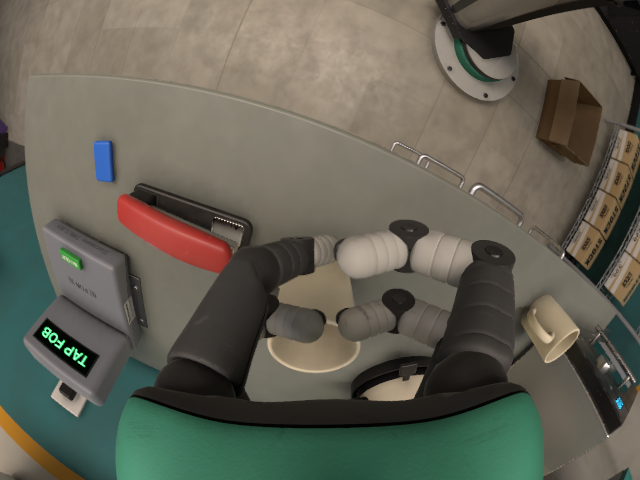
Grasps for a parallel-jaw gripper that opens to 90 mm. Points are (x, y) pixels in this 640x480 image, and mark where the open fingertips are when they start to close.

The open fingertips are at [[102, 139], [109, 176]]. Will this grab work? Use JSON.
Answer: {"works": false, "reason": "finger_hits_object"}

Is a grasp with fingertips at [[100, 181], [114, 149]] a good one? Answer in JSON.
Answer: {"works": false, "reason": "finger_hits_object"}

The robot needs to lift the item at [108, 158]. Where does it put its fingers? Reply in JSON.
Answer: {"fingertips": [[97, 134], [116, 186]]}

